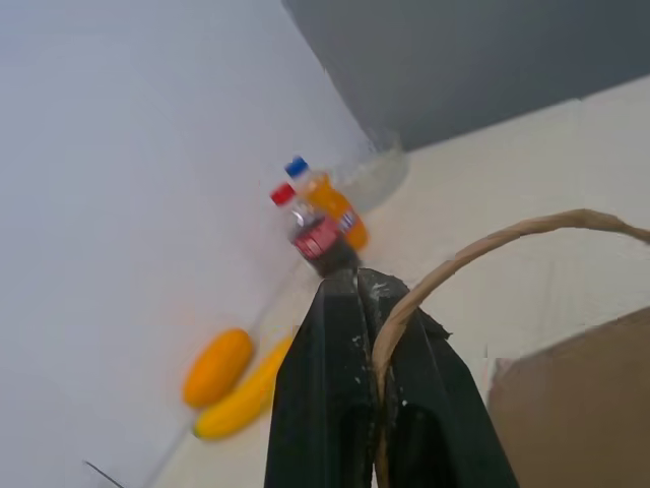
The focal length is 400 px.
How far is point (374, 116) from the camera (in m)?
0.807
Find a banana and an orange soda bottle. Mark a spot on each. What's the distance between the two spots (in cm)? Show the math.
Banana: at (221, 419), depth ≈ 44.4 cm
Orange soda bottle: at (312, 185), depth ≈ 53.4 cm
Offset in the image plane ≈ 29.0 cm
Depth offset = 53.4 - 44.4 = 9.0 cm
Distance = √(offset in the image plane² + depth offset²) = √(29.0² + 9.0²) = 30.4 cm
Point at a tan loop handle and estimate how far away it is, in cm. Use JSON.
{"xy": [389, 332], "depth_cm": 6.5}
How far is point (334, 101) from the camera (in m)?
0.791
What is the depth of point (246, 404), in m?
0.440
